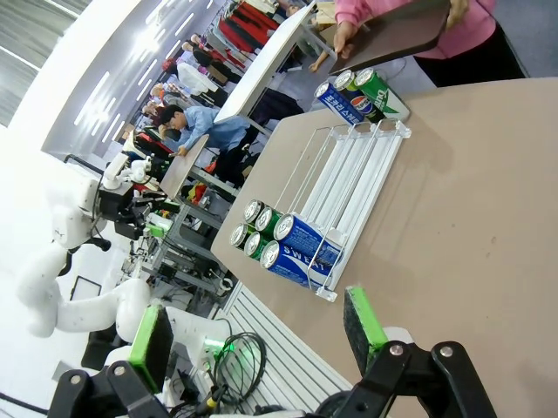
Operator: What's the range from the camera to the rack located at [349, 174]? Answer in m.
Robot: approximately 0.70 m
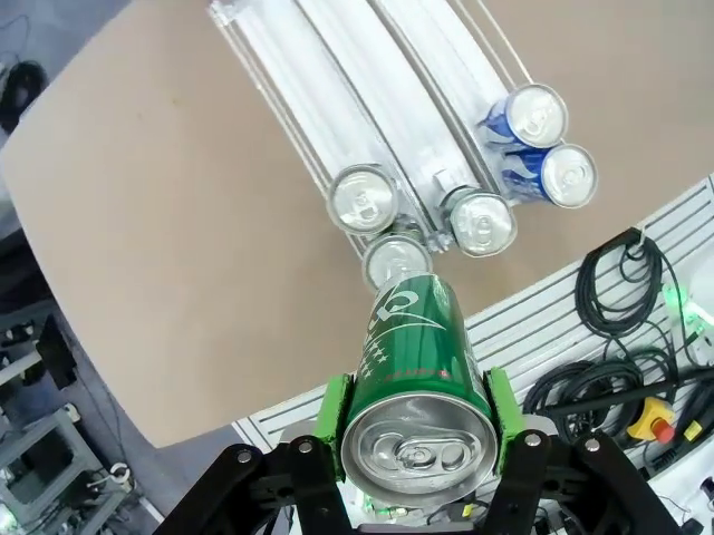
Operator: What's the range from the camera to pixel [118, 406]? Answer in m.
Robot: approximately 1.70 m
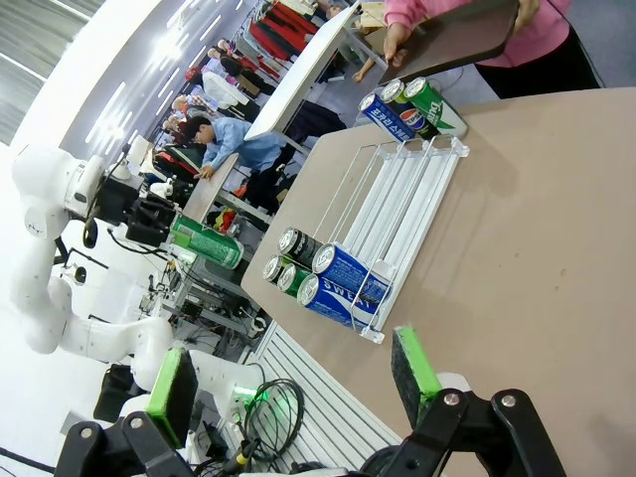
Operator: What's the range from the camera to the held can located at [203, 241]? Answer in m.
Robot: approximately 0.59 m
